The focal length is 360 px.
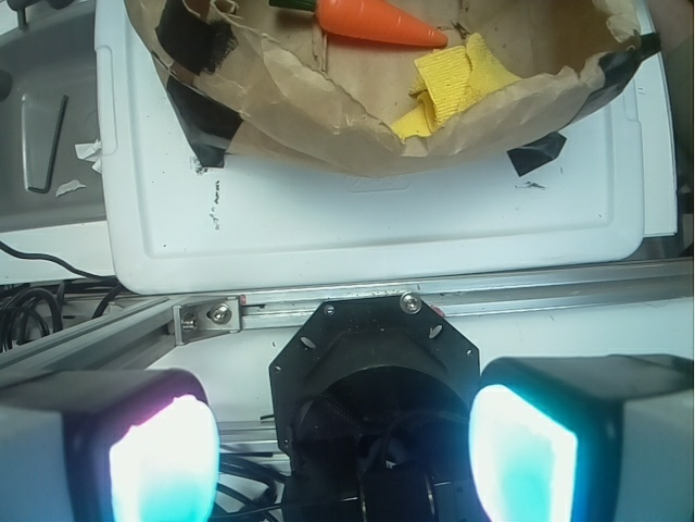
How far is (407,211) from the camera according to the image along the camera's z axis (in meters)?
0.29

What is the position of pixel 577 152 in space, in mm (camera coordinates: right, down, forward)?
(203, -93, 281)

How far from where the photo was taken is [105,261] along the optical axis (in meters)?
0.32

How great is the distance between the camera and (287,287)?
30.1cm

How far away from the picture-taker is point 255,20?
0.881 feet

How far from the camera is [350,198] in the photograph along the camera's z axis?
293mm

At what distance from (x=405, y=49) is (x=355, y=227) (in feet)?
0.46

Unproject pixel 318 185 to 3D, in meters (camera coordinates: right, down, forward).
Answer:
(-0.009, -0.066, 0.293)

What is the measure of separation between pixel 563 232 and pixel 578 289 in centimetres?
5.1

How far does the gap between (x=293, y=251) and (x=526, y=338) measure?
20.7 cm

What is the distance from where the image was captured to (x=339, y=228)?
0.29 meters

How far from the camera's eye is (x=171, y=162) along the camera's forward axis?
30.0 cm

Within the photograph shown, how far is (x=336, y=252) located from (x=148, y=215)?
16.5 cm

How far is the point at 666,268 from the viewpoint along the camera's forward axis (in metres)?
0.28

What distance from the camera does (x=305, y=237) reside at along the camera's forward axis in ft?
0.97

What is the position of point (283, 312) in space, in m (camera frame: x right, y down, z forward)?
(-0.039, 0.039, 0.301)

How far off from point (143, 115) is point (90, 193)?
3.46 inches

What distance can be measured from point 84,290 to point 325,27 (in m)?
0.31
